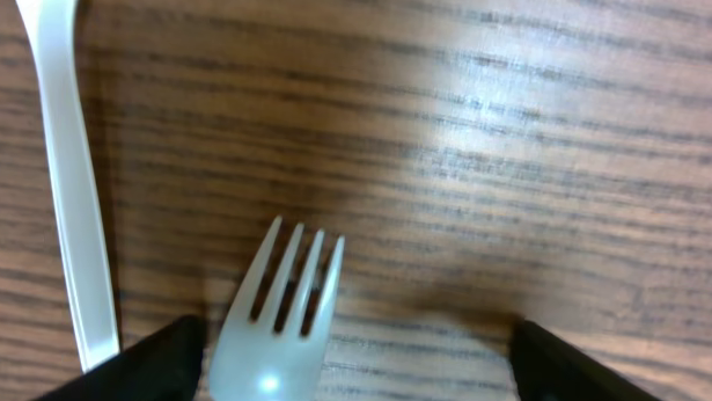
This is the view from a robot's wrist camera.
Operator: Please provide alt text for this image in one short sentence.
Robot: A fork and a slim white object rest on a brown wood-grain surface, with dark gripper tips at the lower edge.
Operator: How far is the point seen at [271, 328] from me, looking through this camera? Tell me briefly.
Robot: Roughly 3.7 inches.
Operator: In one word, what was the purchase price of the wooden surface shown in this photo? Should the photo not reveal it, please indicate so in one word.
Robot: Unknown
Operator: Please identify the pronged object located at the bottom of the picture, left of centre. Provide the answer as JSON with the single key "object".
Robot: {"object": "fork"}
